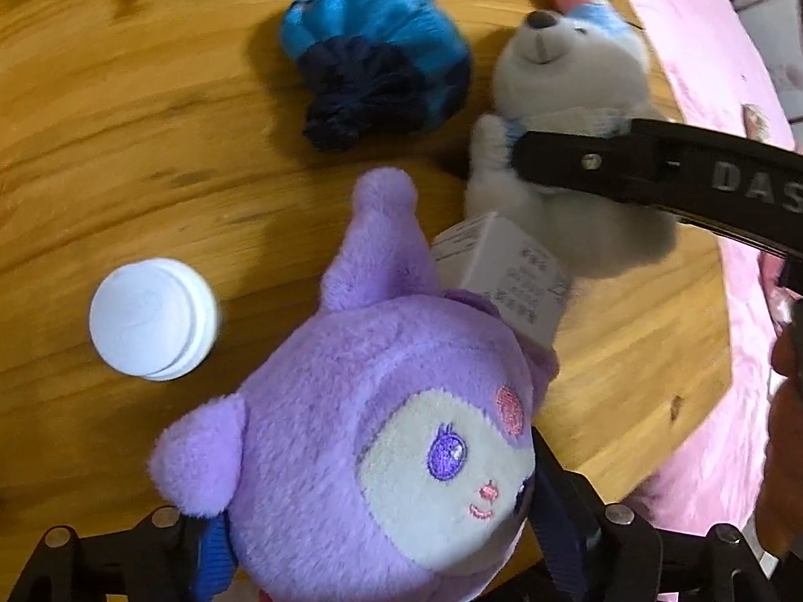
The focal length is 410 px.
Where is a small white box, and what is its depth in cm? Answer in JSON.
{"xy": [484, 255], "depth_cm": 11.7}
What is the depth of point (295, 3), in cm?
11.0
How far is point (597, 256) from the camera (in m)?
0.12
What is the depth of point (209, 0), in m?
0.12
